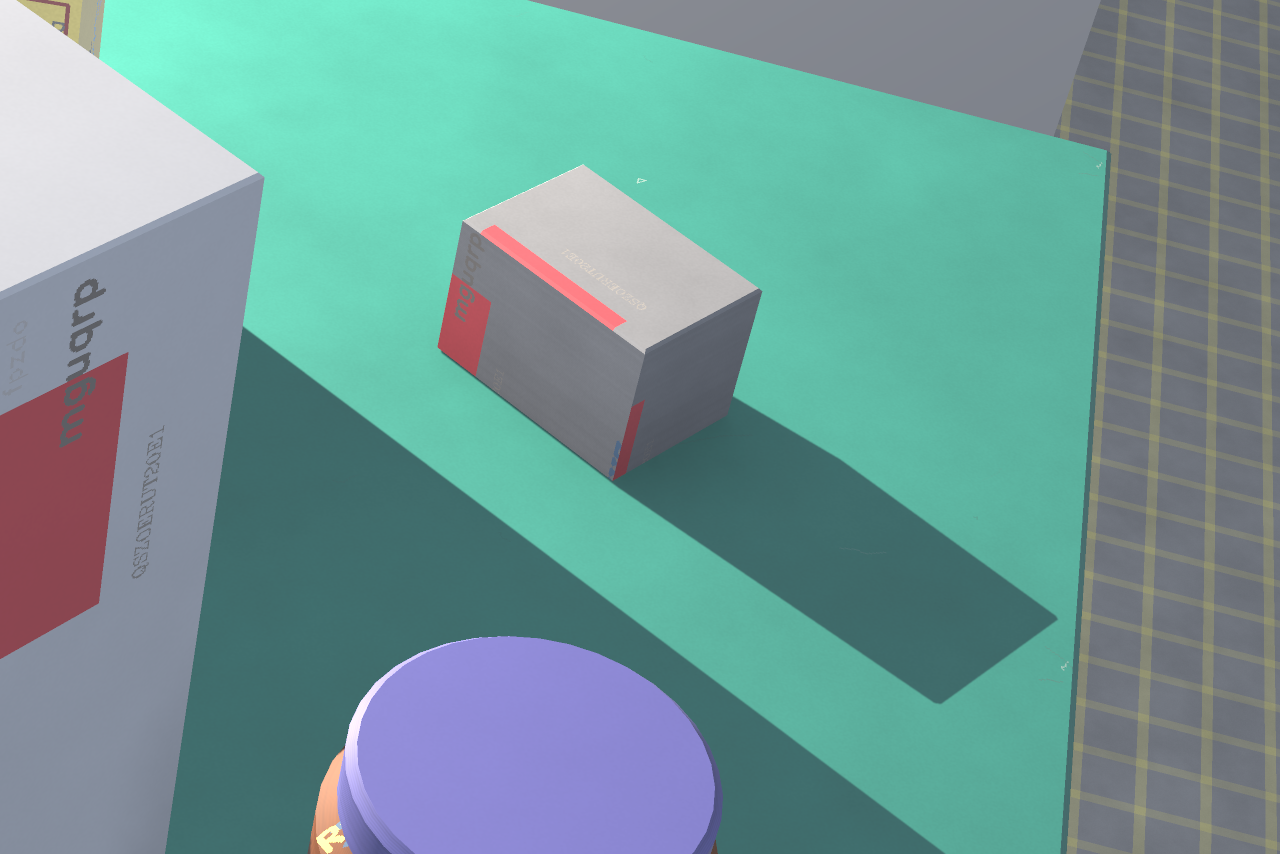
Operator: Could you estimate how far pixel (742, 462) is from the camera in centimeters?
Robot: 79.7
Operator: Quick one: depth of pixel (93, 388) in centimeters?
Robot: 48.1
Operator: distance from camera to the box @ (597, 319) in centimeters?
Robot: 76.0
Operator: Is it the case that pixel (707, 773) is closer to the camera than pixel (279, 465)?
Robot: yes
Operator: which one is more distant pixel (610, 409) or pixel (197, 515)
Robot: pixel (610, 409)
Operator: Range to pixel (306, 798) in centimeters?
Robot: 67.7
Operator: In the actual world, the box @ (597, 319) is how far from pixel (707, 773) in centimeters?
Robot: 20.9
